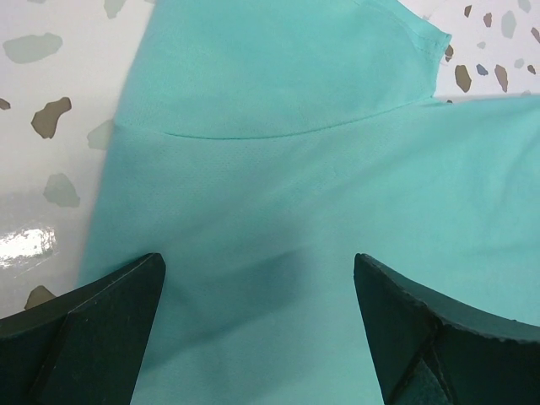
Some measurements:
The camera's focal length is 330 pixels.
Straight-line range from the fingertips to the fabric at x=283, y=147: 63 mm.
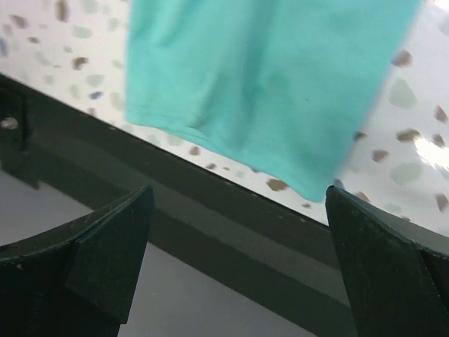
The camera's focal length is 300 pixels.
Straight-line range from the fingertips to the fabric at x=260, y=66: 112 mm.
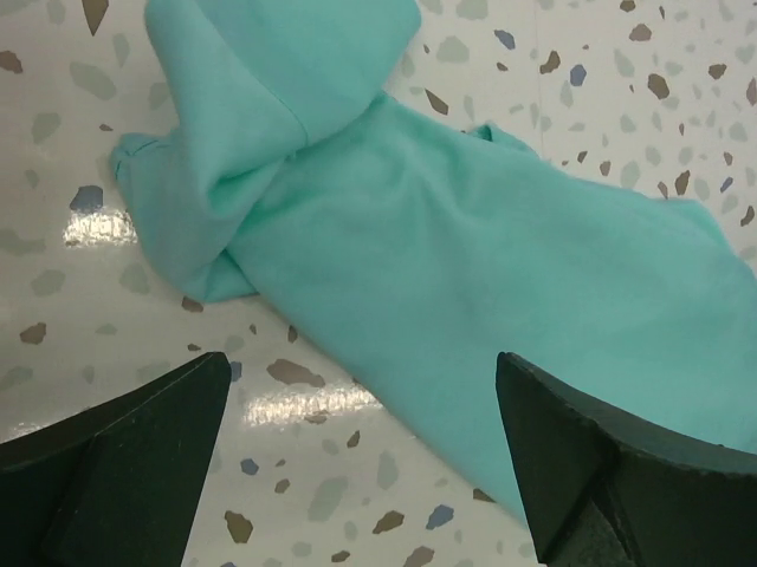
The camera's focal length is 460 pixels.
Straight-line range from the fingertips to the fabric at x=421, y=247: 126 mm.
